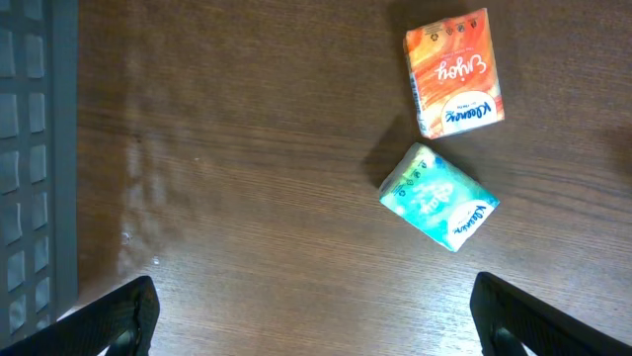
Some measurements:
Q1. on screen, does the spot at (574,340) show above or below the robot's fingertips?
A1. Below

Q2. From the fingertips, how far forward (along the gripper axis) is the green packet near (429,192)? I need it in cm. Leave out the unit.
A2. 13.6

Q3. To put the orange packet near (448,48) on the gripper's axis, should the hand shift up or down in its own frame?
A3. up

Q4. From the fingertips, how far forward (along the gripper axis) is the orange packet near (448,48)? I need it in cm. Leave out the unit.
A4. 15.7

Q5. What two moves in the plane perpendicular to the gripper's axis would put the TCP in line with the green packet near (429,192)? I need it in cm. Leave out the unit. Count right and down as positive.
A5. (8.2, 4.0)

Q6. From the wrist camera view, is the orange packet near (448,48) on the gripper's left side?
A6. No

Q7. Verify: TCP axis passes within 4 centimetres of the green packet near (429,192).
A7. No

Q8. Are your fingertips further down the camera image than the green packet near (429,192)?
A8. Yes

